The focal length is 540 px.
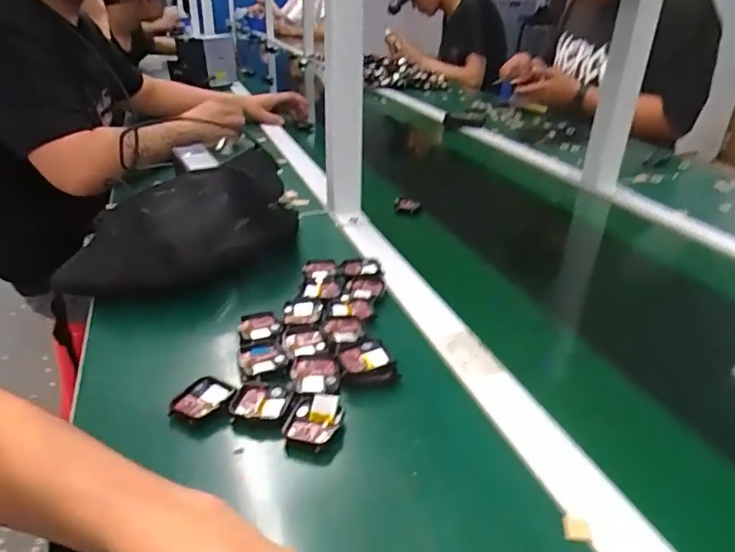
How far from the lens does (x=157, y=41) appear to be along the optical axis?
87.98 inches

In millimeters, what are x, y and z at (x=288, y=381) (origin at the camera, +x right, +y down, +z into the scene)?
(-63, 84, 428)

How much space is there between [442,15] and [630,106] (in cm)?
139.5

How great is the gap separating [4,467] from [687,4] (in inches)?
52.34

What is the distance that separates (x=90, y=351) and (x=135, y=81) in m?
0.96

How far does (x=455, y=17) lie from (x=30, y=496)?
1.96 metres

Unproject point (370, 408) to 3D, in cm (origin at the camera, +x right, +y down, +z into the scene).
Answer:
(0.2, 10.3, 41.5)

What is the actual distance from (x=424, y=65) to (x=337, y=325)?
1541 mm

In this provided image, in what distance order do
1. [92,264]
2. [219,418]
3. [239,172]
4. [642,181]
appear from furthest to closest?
[642,181], [239,172], [92,264], [219,418]

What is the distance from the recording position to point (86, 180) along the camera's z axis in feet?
2.76

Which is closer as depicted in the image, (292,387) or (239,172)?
(292,387)

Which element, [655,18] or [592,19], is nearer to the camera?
[655,18]

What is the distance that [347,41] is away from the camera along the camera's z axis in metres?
0.60

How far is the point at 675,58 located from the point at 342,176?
0.88 metres

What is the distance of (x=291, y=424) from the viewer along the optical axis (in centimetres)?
38.4

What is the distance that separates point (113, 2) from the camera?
69.53 inches

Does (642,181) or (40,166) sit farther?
(642,181)

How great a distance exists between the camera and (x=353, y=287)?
1.815ft

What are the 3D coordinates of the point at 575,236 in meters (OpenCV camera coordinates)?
(0.347, -0.065, 0.906)

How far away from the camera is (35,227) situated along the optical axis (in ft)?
3.06

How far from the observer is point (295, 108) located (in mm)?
1240

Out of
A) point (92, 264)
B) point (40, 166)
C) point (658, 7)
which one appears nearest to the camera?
point (92, 264)

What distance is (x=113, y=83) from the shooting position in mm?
1032
